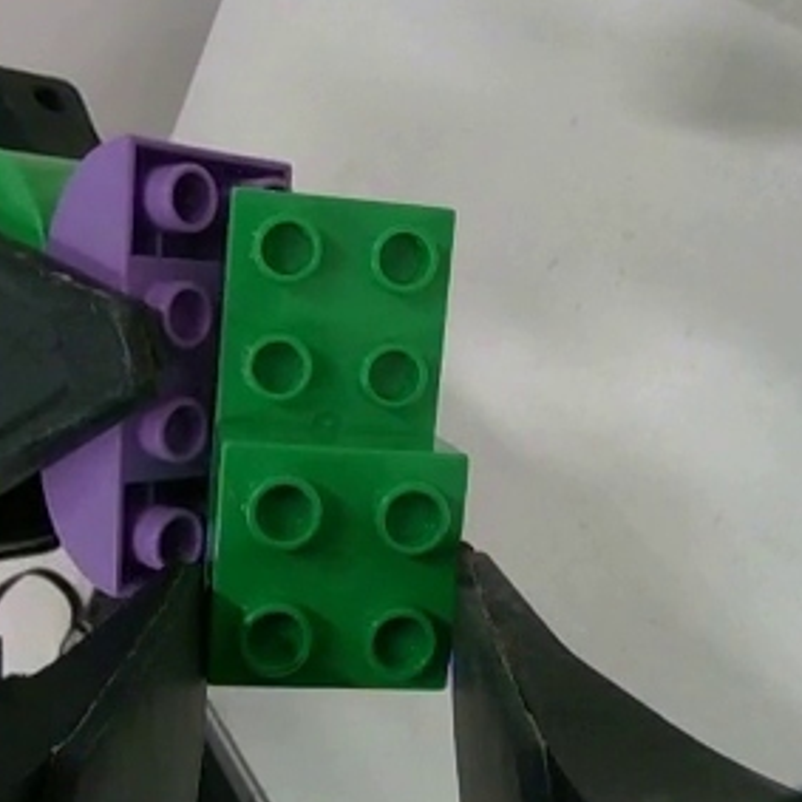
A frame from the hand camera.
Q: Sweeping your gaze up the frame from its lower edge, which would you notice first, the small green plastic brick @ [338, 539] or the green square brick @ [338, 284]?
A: the small green plastic brick
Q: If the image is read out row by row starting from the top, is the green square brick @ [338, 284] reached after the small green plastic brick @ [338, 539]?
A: no
